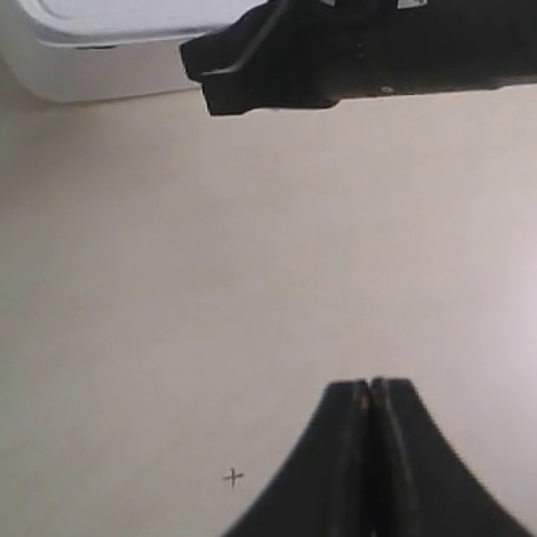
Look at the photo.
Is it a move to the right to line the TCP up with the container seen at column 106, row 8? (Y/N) N
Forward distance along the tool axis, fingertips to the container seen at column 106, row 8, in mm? 350 millimetres
